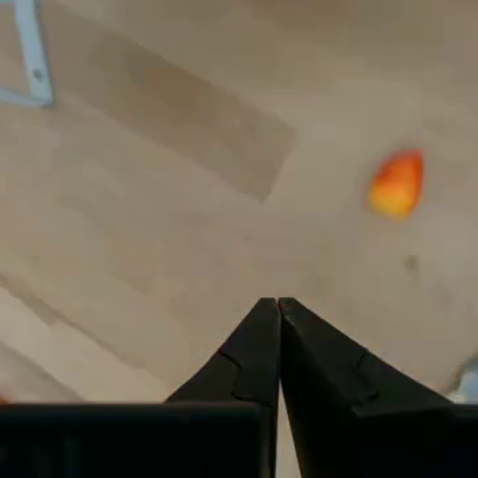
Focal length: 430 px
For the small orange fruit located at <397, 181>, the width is 0.023 meters.
